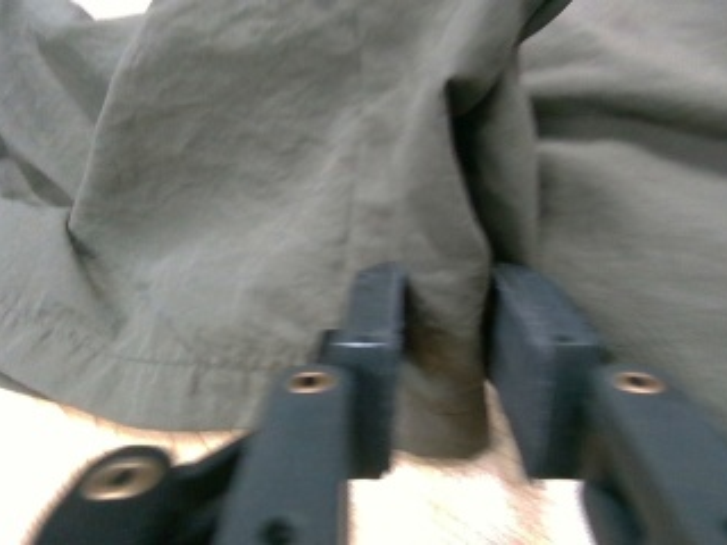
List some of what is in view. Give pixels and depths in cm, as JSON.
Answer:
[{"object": "shorts", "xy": [446, 330], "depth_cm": 10.7}]

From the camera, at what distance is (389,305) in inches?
3.52

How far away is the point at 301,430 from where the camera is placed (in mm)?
63

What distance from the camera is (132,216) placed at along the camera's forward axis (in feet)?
0.618

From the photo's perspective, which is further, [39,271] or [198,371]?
[39,271]

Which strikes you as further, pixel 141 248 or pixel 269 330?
pixel 141 248

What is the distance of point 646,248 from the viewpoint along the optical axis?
0.459ft

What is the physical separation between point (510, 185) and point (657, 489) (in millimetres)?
71

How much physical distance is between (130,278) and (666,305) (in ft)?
0.593

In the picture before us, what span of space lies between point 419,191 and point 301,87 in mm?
77

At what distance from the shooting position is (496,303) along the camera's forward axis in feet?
0.328

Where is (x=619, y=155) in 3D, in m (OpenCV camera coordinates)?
(0.088, -0.040, 0.162)

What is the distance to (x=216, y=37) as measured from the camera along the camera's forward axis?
165mm

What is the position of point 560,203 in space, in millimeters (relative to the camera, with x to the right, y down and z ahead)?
(65, -23, 158)

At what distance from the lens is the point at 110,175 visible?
7.23 inches

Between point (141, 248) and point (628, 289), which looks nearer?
point (628, 289)

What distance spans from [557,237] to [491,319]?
0.065 m

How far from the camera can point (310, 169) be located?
0.156 m
